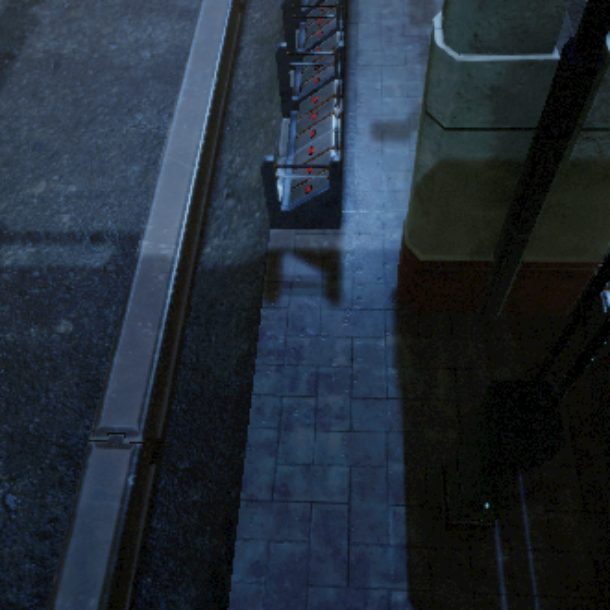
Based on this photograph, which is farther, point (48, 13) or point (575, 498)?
point (48, 13)

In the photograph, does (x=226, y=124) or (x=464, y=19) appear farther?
(x=226, y=124)

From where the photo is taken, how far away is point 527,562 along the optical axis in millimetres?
5885

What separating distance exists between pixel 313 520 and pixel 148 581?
2.30 meters

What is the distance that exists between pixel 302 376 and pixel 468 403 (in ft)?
6.57

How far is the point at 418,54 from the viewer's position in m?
10.5

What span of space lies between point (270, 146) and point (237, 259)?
7.12 ft

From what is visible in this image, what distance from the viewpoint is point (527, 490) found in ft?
20.6

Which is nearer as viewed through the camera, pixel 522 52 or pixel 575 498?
pixel 522 52

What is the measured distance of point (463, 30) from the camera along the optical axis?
440 cm

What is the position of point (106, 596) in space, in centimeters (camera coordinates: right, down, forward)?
(-213, 315, 630)

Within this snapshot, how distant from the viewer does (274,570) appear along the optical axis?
6002 mm

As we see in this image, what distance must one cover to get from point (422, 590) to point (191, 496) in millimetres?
3050

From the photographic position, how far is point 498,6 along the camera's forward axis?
4.21 m

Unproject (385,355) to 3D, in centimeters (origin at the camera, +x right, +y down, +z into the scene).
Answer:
(100, 64, 728)

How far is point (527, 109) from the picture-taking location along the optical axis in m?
4.85

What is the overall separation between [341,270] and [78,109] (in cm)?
711

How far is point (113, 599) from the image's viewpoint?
6.37m

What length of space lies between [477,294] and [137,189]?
6.46 m

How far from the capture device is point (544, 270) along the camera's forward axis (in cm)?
656

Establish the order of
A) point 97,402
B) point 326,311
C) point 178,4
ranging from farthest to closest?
point 178,4
point 97,402
point 326,311

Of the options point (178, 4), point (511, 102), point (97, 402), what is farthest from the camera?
point (178, 4)

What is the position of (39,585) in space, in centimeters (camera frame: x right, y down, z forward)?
(-320, 339, 709)
